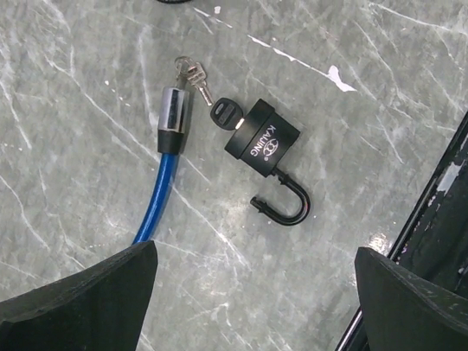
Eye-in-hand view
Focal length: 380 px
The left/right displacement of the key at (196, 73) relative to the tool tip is 7 cm to the left.
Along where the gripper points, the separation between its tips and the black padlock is 18 cm.
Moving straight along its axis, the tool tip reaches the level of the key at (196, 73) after 25 cm.
